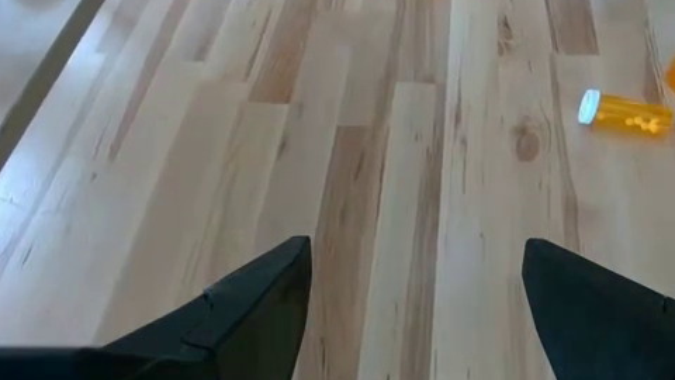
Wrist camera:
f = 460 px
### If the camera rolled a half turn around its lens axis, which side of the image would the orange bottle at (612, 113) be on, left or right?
Left

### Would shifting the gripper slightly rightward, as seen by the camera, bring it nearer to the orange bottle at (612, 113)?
Yes

